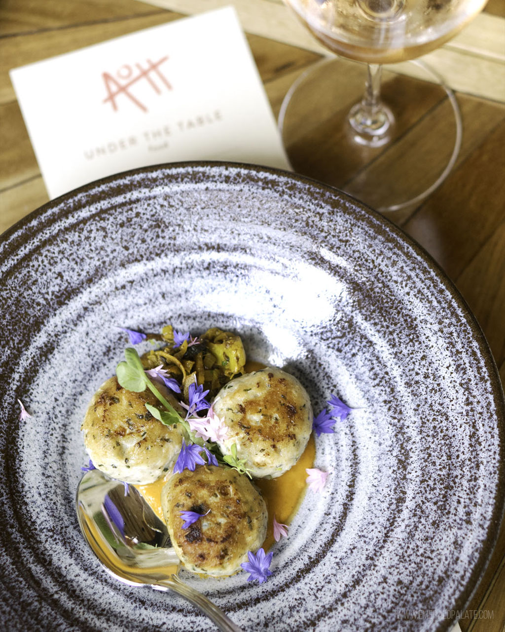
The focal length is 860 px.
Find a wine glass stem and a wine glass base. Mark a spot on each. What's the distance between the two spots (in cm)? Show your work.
Wine glass stem: at (371, 112), depth ~ 38.6 cm
Wine glass base: at (380, 151), depth ~ 38.9 cm
Difference across the image ~ 1.7 cm
Depth difference = 38.9 - 38.6 = 0.3 cm
Total distance = sqrt(difference across the image**2 + depth difference**2) = sqrt(1.7**2 + 0.3**2) = 1.7 cm
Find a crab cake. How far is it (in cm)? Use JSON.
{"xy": [220, 523], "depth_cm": 31.8}
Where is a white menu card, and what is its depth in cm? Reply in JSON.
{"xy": [148, 103], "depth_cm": 40.0}
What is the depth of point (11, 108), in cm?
40.1
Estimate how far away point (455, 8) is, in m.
0.32
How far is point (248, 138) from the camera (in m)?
0.40
